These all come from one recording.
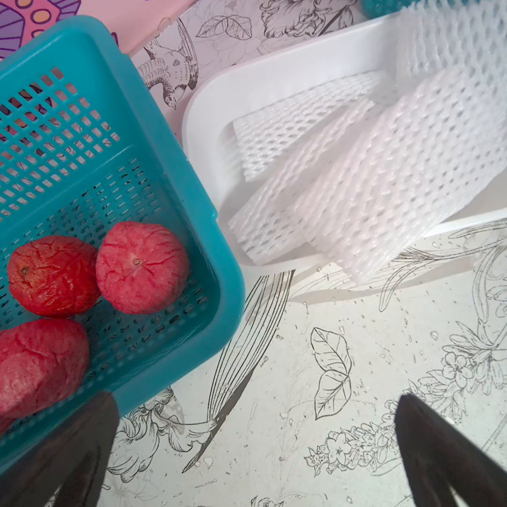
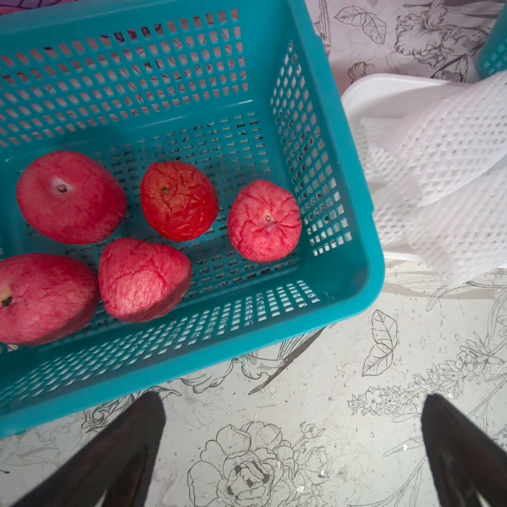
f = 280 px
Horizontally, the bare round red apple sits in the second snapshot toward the left.
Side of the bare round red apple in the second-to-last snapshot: left.
